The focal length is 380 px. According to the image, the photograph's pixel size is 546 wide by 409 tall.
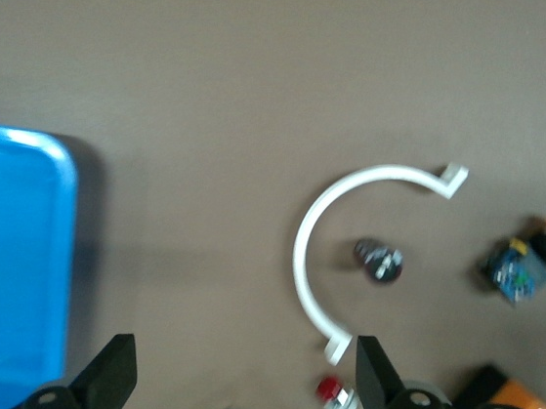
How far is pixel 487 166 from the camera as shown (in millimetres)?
330

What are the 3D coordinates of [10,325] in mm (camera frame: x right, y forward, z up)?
(-246, 346, -113)

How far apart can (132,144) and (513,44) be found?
0.333 metres

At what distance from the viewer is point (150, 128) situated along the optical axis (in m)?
0.327

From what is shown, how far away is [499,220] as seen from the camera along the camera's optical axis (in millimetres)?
335

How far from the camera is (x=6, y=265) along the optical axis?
13.36 inches

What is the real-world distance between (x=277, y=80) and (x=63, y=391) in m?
0.276

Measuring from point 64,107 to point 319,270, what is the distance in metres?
0.265

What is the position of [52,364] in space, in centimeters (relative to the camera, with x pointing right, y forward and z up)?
(-19.3, 32.2, -14.0)

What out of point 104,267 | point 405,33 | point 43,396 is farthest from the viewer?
point 104,267

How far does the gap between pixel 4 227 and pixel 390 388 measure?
35.7cm

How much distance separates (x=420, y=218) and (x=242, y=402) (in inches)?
9.47

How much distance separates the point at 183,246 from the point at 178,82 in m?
0.142

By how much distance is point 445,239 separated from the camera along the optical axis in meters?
0.338

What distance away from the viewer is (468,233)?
1.106ft

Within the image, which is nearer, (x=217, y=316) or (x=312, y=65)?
(x=312, y=65)

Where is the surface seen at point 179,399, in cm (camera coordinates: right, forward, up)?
(-9.0, 35.7, -18.8)

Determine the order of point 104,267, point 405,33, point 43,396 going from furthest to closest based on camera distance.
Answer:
point 104,267 > point 405,33 > point 43,396

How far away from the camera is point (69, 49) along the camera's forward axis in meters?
0.319

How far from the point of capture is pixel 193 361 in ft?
1.156

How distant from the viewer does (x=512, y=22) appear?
316 mm

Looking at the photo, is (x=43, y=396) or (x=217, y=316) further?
(x=217, y=316)

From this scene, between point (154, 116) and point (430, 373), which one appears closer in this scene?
point (154, 116)
